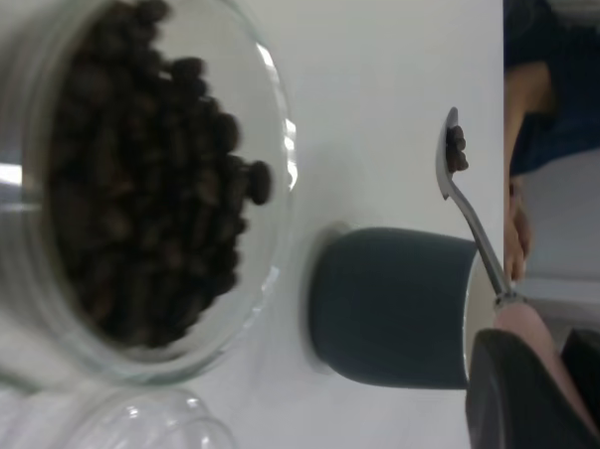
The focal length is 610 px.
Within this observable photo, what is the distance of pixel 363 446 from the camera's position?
434 mm

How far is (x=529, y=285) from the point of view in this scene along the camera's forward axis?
1.611 meters

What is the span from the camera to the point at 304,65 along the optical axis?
0.342 meters

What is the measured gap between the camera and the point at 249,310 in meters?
0.298

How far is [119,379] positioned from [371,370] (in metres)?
0.152

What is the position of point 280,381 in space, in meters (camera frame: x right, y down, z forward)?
(-0.011, 0.085, 0.326)

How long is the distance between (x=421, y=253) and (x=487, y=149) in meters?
0.472

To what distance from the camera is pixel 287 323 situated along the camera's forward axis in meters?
0.330

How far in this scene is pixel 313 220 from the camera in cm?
35.6

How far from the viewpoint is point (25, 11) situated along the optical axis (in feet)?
0.620

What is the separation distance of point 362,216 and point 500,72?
482 mm

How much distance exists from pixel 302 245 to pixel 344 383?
0.114 metres

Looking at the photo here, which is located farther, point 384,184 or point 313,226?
point 384,184

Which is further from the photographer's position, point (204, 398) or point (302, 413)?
point (302, 413)

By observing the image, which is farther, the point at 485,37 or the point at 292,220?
the point at 485,37

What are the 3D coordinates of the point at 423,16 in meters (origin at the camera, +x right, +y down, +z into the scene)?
(0.104, -0.175, 0.519)

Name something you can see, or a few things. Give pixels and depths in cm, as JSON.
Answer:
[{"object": "coffee cup", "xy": [391, 307], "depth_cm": 31.4}]

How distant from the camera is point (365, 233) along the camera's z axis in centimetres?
34.8
